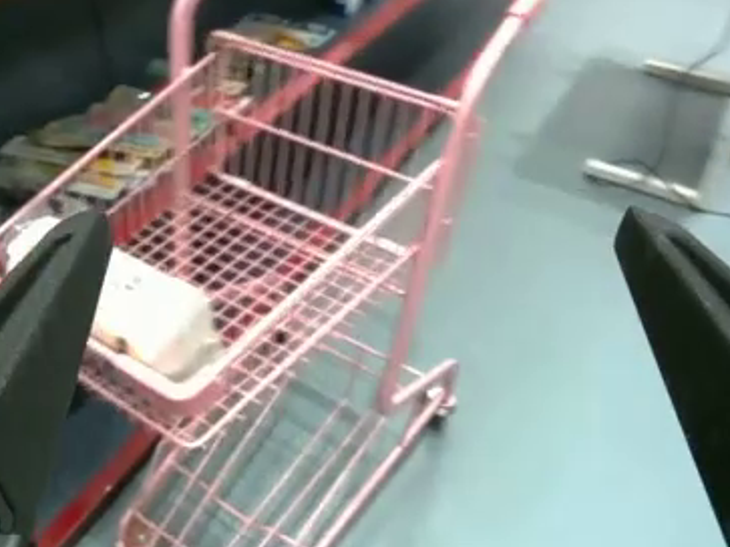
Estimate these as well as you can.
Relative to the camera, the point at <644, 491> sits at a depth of 1.22 meters.
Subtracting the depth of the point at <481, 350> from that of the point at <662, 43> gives 0.88 meters.
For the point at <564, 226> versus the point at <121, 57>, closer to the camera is the point at <121, 57>.
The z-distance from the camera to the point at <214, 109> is 1.12 meters.
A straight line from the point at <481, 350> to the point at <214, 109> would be 0.72 meters long.
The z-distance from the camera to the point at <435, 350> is 1.39 meters.
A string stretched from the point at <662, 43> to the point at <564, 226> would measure 1.04 meters.
